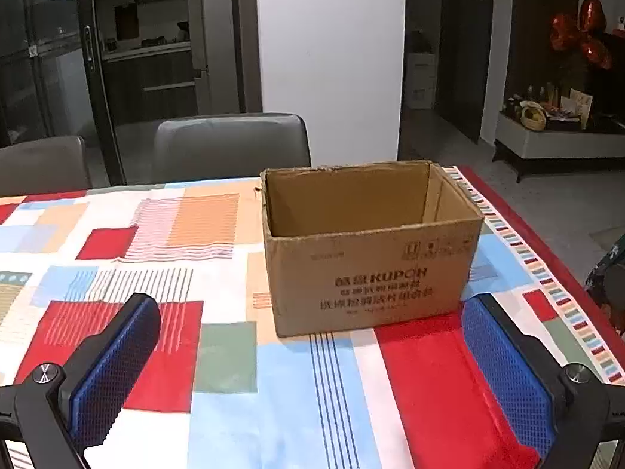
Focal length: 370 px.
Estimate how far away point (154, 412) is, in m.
0.32
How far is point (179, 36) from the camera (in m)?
3.26
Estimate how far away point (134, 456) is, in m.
0.27
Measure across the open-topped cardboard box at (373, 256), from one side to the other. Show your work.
Actual span ~ 20.7 cm
Opposite edges: (368, 164), (378, 325)
Apparent span = sqrt((378 - 368)**2 + (325 - 164)**2) = 161 px
